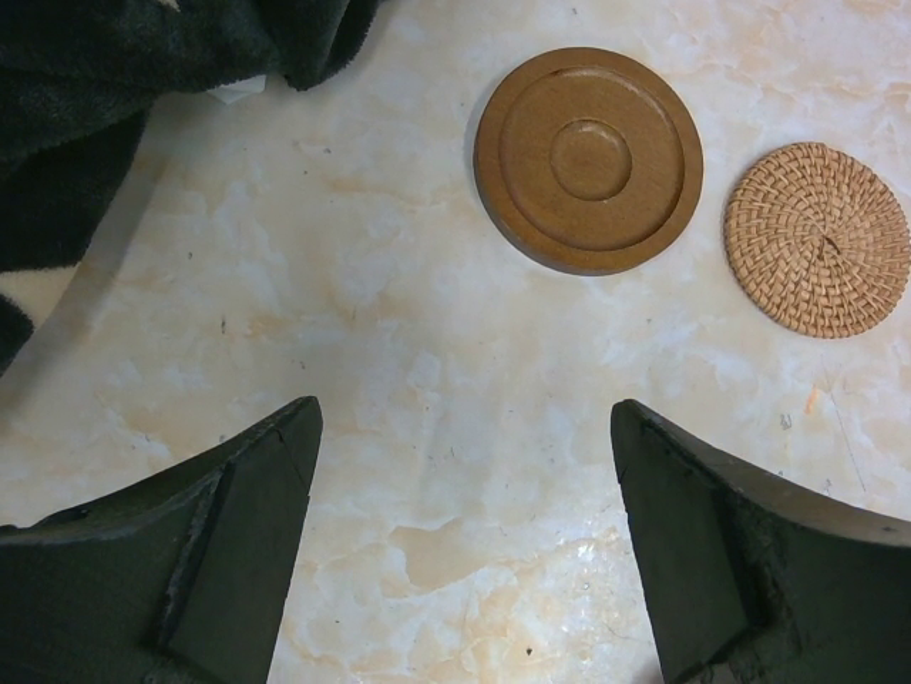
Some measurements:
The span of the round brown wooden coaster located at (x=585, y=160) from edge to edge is 4.3 inches.
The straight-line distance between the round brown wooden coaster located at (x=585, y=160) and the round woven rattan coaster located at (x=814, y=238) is 4.8 inches.
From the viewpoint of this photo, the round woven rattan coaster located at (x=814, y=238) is 10.7 inches away.
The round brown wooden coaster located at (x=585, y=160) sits 10.3 inches from the camera.
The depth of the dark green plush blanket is 5.9 inches.
